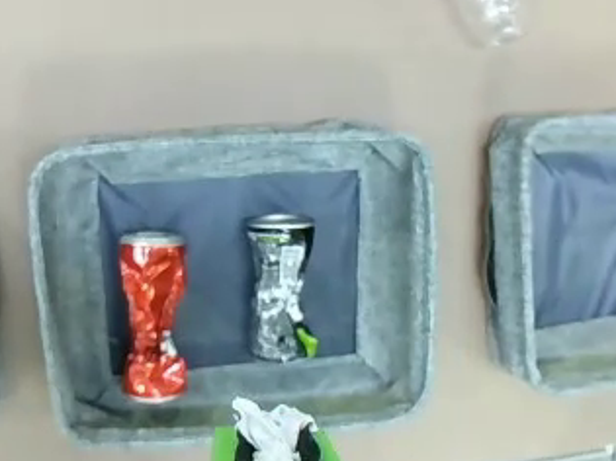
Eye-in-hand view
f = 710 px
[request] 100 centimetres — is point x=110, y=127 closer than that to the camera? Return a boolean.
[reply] true
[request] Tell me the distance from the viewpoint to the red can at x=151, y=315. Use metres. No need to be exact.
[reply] 0.52
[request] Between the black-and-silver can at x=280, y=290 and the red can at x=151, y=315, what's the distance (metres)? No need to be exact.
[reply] 0.10
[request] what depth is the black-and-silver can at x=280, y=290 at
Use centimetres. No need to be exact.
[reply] 53
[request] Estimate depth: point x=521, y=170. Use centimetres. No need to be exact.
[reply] 53
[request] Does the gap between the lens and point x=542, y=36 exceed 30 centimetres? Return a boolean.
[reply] true
